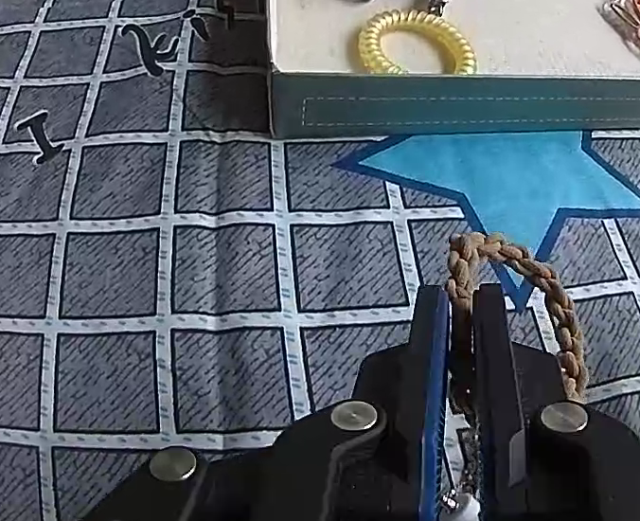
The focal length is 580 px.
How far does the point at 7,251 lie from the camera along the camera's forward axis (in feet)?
0.668

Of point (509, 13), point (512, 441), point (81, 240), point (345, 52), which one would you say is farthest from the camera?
point (509, 13)

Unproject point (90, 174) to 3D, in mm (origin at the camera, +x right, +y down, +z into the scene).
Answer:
(-93, -30, 221)

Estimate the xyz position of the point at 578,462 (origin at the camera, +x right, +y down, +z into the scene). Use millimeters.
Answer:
(32, 28, 69)

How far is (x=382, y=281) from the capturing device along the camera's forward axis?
203 mm

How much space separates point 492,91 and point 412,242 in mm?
68

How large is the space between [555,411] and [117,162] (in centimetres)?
19.5

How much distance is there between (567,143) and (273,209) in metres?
0.133

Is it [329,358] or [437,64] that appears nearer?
[329,358]

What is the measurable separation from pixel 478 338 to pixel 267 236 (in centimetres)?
12.2

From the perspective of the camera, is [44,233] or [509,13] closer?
[44,233]

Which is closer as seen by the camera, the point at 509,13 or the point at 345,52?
the point at 345,52

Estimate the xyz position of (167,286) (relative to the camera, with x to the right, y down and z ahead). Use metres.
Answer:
(-0.053, 0.010, 0.198)

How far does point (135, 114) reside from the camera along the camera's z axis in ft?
0.771

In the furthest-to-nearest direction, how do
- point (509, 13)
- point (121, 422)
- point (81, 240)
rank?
point (509, 13), point (81, 240), point (121, 422)

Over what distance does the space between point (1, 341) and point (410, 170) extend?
171mm

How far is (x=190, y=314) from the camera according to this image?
19.3cm

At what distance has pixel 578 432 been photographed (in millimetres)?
71

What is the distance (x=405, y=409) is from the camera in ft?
0.272

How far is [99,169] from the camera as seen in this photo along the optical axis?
0.222 metres

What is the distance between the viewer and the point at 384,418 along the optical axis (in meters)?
0.081

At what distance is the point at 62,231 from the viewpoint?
209 mm

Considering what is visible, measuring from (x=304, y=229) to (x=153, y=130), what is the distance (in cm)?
7.8
